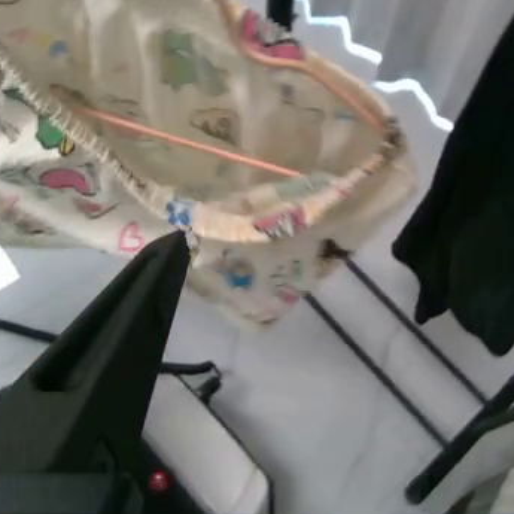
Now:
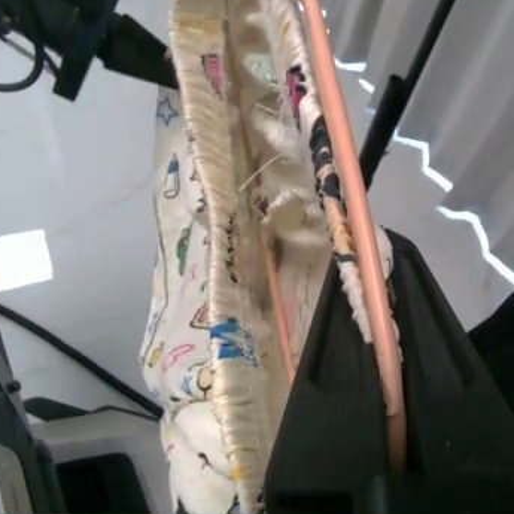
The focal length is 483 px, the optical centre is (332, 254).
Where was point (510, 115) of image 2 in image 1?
out of view
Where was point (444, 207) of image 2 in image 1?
[380, 82]
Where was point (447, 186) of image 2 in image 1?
[377, 58]
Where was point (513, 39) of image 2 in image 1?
out of view
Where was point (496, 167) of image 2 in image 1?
[422, 19]
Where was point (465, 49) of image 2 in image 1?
out of view
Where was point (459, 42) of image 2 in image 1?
out of view
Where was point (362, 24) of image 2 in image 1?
out of view
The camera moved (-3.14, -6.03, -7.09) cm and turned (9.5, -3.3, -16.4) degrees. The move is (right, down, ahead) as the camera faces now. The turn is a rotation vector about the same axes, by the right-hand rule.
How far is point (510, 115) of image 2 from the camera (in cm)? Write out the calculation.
Match in image 1: out of view, so can't triangulate
Estimated depth ≈ 137.6 cm
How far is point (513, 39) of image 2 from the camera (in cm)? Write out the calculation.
Match in image 1: out of view, so can't triangulate
Estimated depth ≈ 129.1 cm
